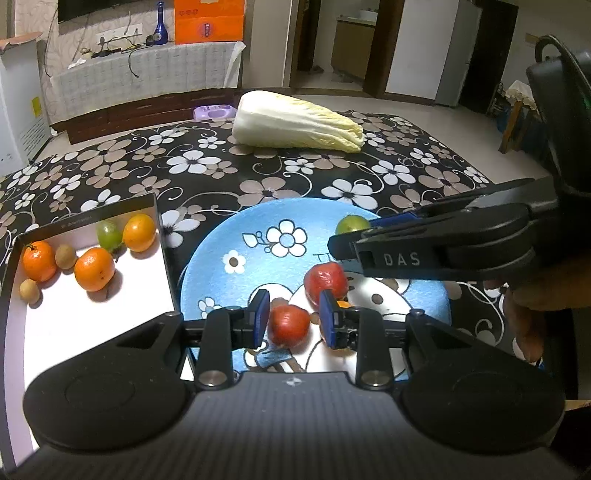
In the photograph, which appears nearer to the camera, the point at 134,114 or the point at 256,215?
the point at 256,215

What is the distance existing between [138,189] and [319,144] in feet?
0.886

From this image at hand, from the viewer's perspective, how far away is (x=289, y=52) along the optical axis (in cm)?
184.3

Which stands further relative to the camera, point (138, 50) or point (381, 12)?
point (381, 12)

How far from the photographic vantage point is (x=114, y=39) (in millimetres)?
1255

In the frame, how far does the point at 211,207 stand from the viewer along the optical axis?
11.87 inches

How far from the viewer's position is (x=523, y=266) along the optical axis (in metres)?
0.078

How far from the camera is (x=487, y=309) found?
0.754 ft

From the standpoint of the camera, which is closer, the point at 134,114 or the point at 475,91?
the point at 134,114

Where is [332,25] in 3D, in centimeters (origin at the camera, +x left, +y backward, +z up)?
(-48.3, -275.8, 261.7)

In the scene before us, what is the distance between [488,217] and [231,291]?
18.7 cm

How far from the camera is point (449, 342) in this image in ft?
0.246

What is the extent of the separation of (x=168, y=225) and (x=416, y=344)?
0.264 meters

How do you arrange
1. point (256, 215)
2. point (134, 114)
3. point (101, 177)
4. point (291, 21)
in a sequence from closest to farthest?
point (256, 215)
point (101, 177)
point (134, 114)
point (291, 21)

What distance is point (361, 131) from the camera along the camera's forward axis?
1.358ft

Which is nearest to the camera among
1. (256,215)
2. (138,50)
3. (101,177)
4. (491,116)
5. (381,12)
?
(256,215)

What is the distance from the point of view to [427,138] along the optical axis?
550mm

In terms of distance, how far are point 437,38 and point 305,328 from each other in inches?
127.33

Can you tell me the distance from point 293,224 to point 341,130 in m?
0.212

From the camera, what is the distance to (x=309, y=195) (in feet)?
1.105

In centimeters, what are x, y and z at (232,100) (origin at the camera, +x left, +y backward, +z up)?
(40.5, -161.0, 85.2)

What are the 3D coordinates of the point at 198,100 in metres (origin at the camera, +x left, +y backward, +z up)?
(0.604, -1.512, 0.825)

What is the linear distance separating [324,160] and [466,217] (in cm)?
32.2
